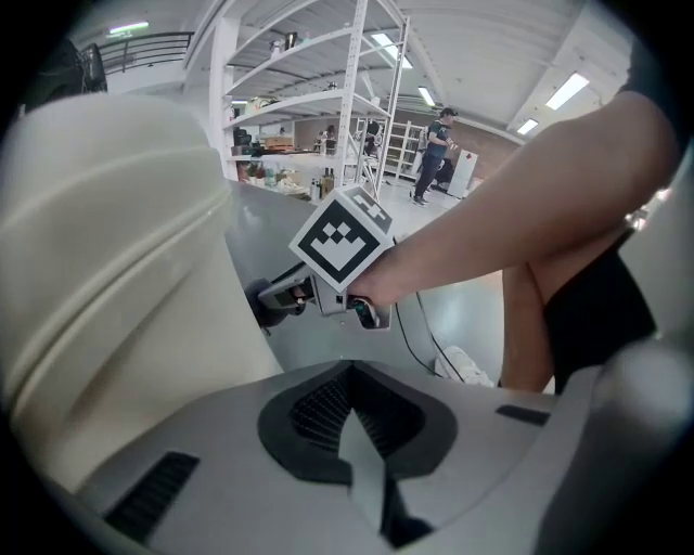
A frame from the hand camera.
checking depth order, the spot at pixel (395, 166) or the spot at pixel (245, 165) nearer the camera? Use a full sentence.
Of the spot at pixel (395, 166) and the spot at pixel (245, 165), the lower depth value goes to the spot at pixel (245, 165).
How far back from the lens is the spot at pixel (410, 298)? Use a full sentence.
From the lens, the spot at pixel (410, 298) is about 52.2 cm away.
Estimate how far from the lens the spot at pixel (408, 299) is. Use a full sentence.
The camera sees the spot at pixel (408, 299) at a depth of 51.8 cm.
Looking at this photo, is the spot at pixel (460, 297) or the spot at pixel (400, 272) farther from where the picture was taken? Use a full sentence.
Of the spot at pixel (460, 297) and the spot at pixel (400, 272), the one farther from the camera is the spot at pixel (460, 297).
